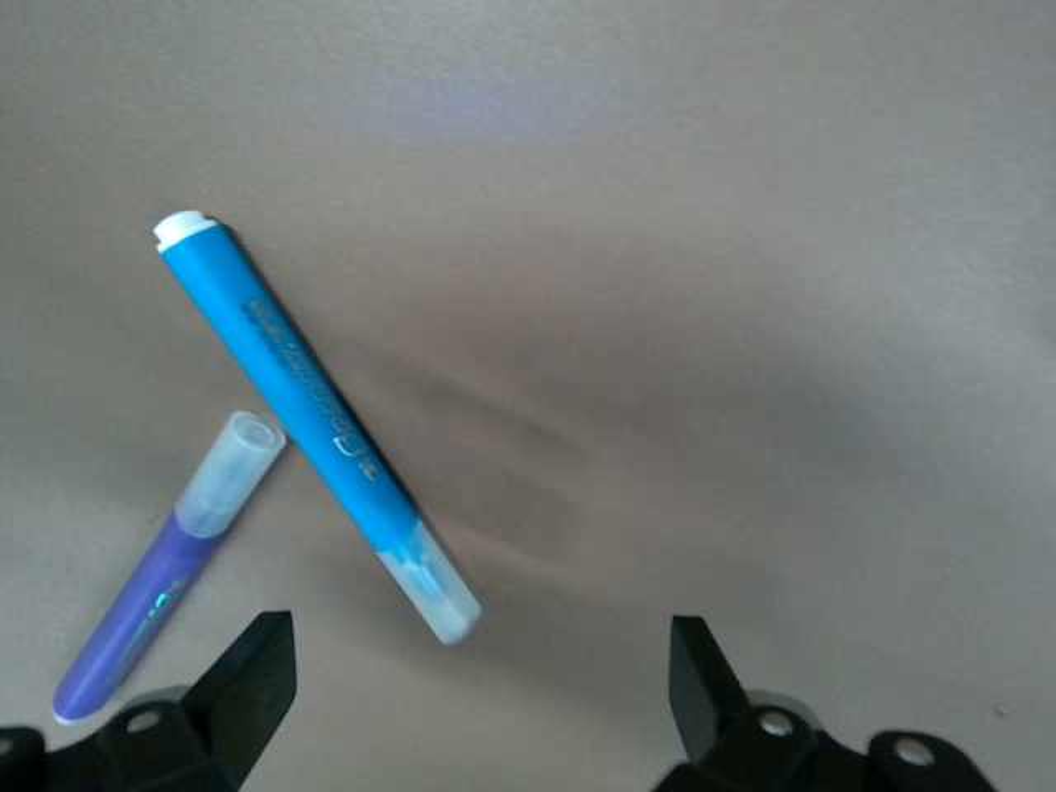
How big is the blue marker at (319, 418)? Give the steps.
Physical size ≈ 13.1 cm
Edges: (173, 215), (469, 626)
Apparent size = √((469 − 173)² + (626 − 215)²) = 506 px
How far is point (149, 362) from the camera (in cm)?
16.8
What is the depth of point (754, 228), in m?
0.15
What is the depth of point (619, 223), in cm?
15.0
